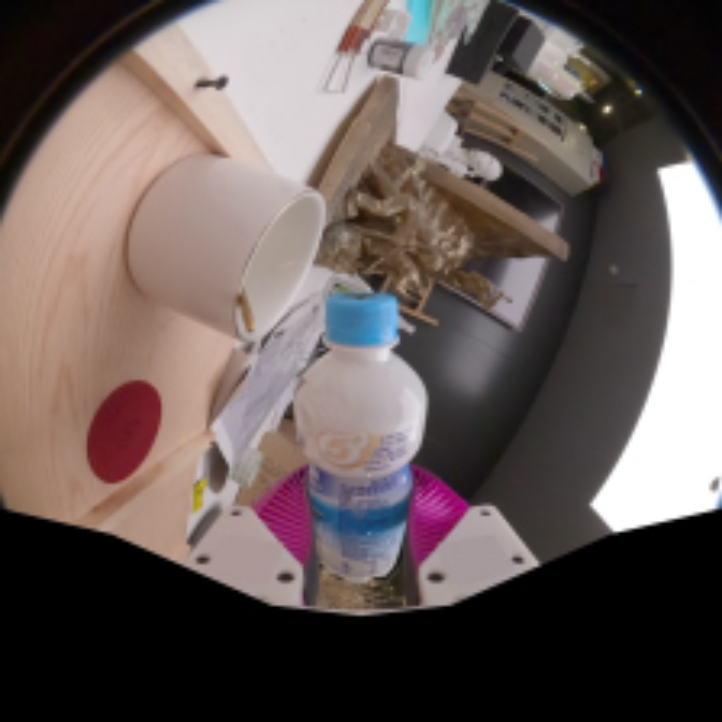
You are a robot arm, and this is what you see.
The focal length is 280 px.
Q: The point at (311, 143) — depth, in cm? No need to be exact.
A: 21 centimetres
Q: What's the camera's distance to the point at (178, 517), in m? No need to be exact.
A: 0.29 metres
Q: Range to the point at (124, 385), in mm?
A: 132 millimetres
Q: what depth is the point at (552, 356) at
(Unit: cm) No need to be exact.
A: 237 centimetres
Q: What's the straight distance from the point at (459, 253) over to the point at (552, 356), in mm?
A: 2583 millimetres
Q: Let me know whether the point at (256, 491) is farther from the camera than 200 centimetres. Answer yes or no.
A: No
